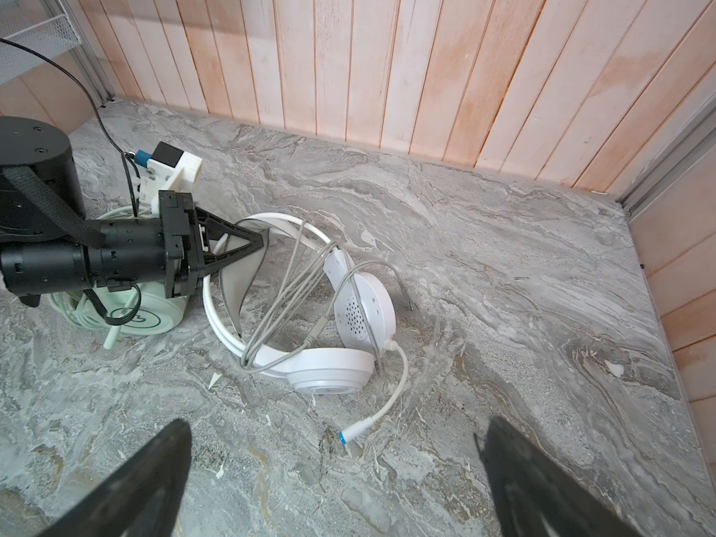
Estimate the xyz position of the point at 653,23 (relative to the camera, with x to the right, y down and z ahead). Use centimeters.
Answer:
(39.6, -31.1, 43.4)

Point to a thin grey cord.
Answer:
[292, 302]

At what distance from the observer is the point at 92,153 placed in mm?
569

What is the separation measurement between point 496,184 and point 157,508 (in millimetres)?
633

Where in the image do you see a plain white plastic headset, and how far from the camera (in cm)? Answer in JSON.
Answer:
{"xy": [326, 367], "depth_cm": 25.9}

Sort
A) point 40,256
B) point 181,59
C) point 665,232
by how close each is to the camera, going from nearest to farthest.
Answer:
1. point 40,256
2. point 665,232
3. point 181,59

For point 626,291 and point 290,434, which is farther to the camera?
point 626,291

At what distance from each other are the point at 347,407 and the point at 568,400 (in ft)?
0.87

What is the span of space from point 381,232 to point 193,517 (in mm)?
411

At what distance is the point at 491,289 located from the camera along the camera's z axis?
0.46 m

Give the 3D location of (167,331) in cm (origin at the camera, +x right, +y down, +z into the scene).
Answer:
(-25.6, 7.9, 38.6)

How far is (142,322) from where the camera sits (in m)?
0.35

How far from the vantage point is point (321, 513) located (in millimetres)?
302

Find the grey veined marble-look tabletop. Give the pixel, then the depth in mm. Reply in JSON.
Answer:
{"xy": [508, 279], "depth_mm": 470}

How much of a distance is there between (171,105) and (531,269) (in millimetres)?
846

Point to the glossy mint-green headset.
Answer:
[145, 316]

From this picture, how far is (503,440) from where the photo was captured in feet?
0.30

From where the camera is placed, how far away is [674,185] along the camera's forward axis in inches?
21.11

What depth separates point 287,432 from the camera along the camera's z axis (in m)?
0.34

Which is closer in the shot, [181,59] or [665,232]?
[665,232]

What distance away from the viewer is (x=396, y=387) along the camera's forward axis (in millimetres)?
372
